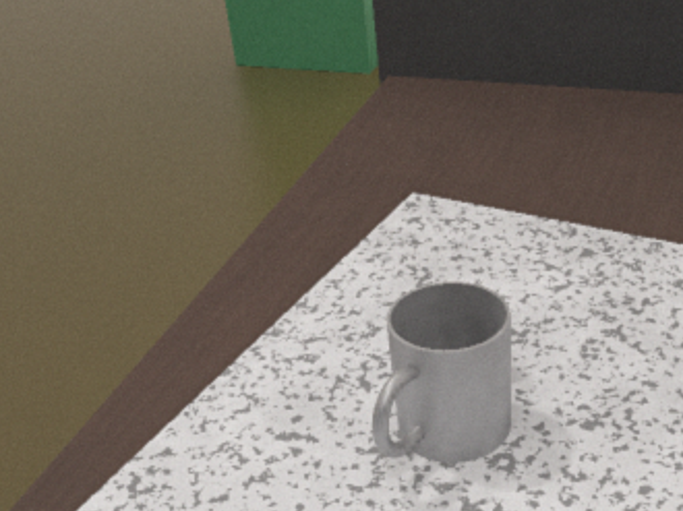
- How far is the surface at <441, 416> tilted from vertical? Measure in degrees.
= 1
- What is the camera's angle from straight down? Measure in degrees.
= 59
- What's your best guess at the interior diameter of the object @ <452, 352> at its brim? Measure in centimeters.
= 7
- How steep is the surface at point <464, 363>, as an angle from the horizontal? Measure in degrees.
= 90
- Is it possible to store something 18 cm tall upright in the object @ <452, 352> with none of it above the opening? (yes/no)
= No.
